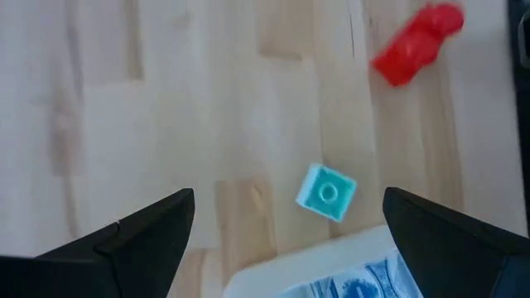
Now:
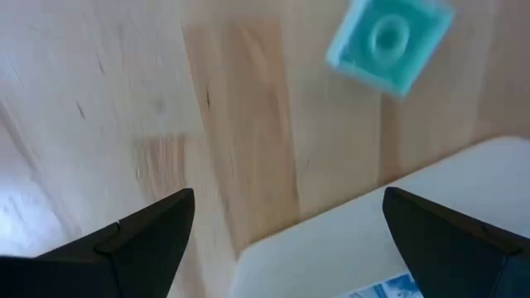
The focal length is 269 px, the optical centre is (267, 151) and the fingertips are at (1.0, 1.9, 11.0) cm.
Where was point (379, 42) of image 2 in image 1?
[324, 195]
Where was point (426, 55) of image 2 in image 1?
[348, 201]
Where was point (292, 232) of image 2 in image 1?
out of view
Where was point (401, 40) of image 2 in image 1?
[334, 194]
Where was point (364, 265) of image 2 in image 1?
out of view
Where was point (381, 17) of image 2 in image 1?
[323, 183]
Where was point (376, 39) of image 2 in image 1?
[322, 193]
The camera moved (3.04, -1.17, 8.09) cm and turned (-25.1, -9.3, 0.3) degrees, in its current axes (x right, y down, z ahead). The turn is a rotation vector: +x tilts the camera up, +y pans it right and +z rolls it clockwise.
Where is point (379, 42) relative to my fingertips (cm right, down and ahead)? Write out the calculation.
Match in image 1: (324, 195)
Lens distortion: small
With the camera's turn undone = (324, 195) rotated by (25.1, 9.3, -0.3) degrees = (374, 73)
Shift in y = 73 − 42 = 31 px
Pixels from centre = 73 − 151 = -78 px
Depth = (focal length × move down − pixels from centre × move ahead) ÷ shift = (269 × (-1.17) − (-78) × 8.09) ÷ 31 = (-314.73 − (-631.02)) ÷ 31 = 316.29 ÷ 31 = 10.2 cm
Right of the camera = (x − centre x) × depth ÷ focal length = (379 − 267) × 10.2 ÷ 269 = 4.2 cm
Down from the camera = (y − centre y) × depth ÷ focal length = (42 − 151) × 10.2 ÷ 269 = -4.1 cm
Offset = (right, down, depth) − fingertips = (4.2, -4.1, 10.2) − (1.0, 1.9, 11.0) = (3.2, -6.0, -0.8) cm
Between the fingers? no
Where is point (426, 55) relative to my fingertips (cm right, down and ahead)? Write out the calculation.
Match in image 1: (348, 201)
Lens distortion: small
With the camera's turn undone = (348, 201) rotated by (25.1, 9.3, -0.3) degrees = (401, 80)
Shift in x = 401 − 426 = -25 px
Pixels from centre = 401 − 267 = 134 px
Depth = (focal length × move right − pixels from centre × move ahead) ÷ shift = (269 × 3.04 − 134 × 8.09) ÷ (-25) = (817.76 − 1084.06) ÷ (-25) = -266.3 ÷ (-25) = 10.7 cm
Right of the camera = (x − centre x) × depth ÷ focal length = (426 − 267) × 10.7 ÷ 269 = 6.3 cm
Down from the camera = (y − centre y) × depth ÷ focal length = (55 − 151) × 10.7 ÷ 269 = -3.8 cm
Offset = (right, down, depth) − fingertips = (6.3, -3.8, 10.7) − (1.0, 1.9, 11.0) = (5.3, -5.7, -0.3) cm
Between the fingers? no
